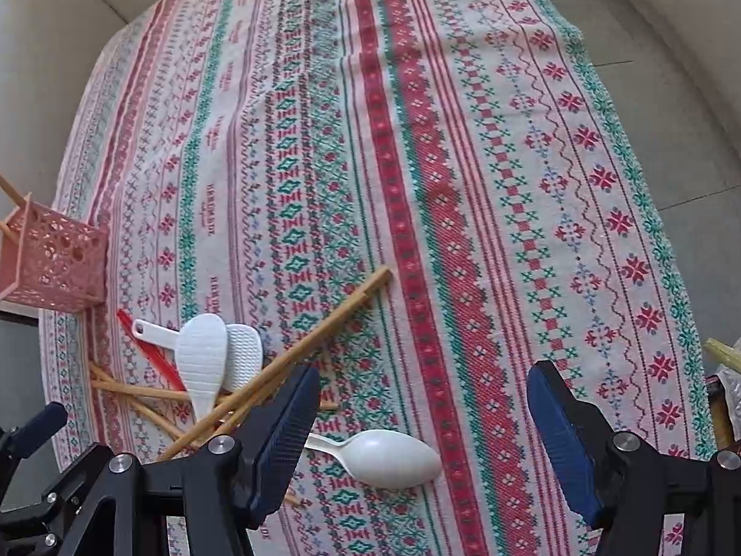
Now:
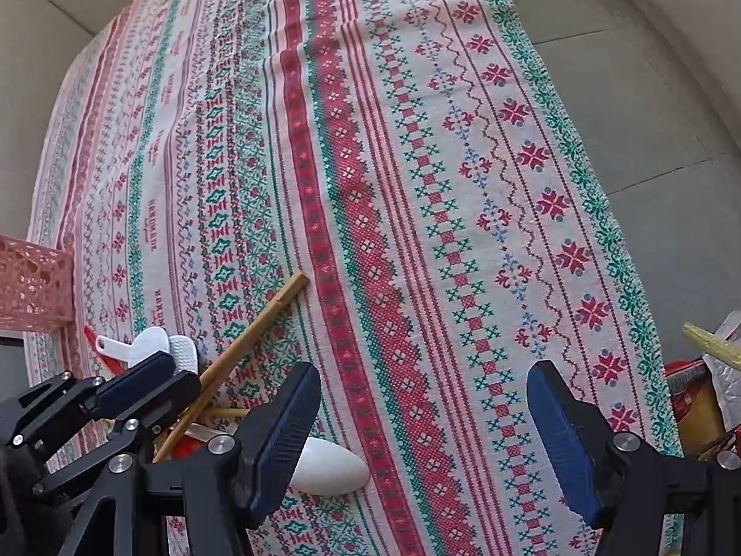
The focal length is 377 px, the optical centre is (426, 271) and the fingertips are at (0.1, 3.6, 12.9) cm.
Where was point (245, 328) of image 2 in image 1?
[318, 320]
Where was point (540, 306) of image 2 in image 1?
[607, 311]
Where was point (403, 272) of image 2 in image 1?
[487, 274]
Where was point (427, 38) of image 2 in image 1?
[507, 60]
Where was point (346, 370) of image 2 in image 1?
[427, 364]
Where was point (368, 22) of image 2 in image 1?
[450, 37]
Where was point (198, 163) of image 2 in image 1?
[267, 152]
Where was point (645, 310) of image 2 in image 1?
[690, 319]
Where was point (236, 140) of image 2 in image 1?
[312, 134]
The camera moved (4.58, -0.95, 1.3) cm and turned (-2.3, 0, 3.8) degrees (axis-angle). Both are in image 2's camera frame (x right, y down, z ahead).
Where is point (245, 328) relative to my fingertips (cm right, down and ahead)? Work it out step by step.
In image 1: (318, 320)
Lens distortion: too large to triangulate
Estimated depth: about 20.5 cm
Right of the camera: about -10.8 cm
Down from the camera: about 3.4 cm
Offset = (right, down, depth) - fingertips = (-10.8, 3.4, 20.5) - (0.1, 3.6, 12.9) = (-10.9, -0.2, 7.6) cm
Between the fingers? no
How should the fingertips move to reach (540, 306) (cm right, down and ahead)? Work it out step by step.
In image 1: (607, 311)
Lens distortion: too large to triangulate
Estimated depth: about 18.0 cm
Right of the camera: about 5.6 cm
Down from the camera: about 1.7 cm
Offset = (right, down, depth) - fingertips = (5.6, 1.7, 18.0) - (0.1, 3.6, 12.9) = (5.5, -1.9, 5.1) cm
Between the fingers? no
